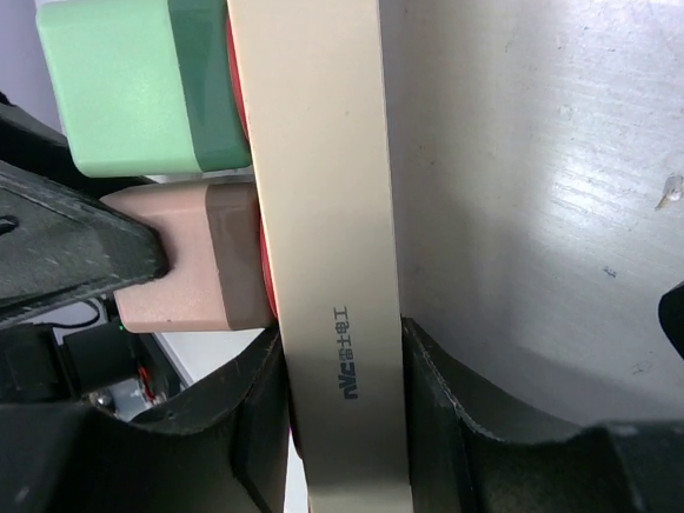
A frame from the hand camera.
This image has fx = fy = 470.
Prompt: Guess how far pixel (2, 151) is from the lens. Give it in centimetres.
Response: 13.4 centimetres

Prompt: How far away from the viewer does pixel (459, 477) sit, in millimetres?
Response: 62 millimetres

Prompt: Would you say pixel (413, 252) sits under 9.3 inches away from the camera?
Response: Yep

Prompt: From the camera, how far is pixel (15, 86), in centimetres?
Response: 55.9 centimetres

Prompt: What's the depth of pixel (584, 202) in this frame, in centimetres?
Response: 9.6 centimetres

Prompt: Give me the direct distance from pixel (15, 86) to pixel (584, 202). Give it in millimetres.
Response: 663 millimetres

